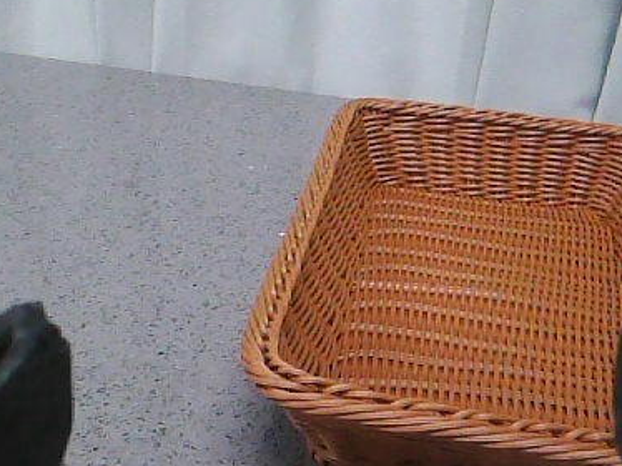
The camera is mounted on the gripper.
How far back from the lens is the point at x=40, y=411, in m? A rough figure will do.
0.09 m

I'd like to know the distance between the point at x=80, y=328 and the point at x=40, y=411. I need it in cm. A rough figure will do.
37 cm

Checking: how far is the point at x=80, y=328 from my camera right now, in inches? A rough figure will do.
18 in

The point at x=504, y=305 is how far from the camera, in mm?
476 mm

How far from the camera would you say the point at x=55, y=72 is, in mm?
784 mm

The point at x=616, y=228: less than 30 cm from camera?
No

